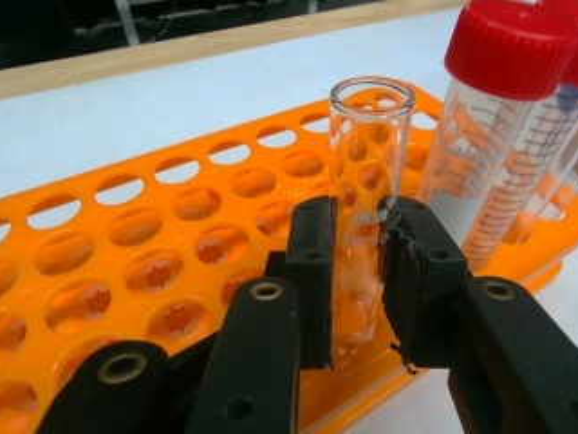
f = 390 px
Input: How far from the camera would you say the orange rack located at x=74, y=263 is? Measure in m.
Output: Its depth is about 0.138 m.
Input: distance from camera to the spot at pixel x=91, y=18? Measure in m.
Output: Estimated at 1.858 m.
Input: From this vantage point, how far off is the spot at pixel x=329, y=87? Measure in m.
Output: The spot at pixel x=329, y=87 sits about 0.300 m away.
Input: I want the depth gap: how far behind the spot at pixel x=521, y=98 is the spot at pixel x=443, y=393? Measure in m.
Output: Close to 0.075 m.
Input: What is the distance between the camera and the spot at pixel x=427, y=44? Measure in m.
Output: The camera is 0.354 m from the spot at pixel x=427, y=44.
